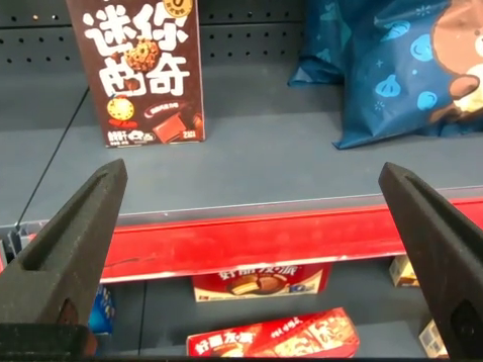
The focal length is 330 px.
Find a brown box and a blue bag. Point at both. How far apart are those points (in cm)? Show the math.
Brown box: pixel (137, 34), depth ≈ 26.1 cm
Blue bag: pixel (446, 61), depth ≈ 26.7 cm
Difference across the image ≈ 24.8 cm
Depth difference = 26.7 - 26.1 = 0.6 cm
Straight-line distance = √(difference across the image² + depth difference²) = √(24.8² + 0.6²) = 24.8 cm
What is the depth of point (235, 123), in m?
0.343
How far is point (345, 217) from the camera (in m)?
0.248
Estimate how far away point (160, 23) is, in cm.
26.0
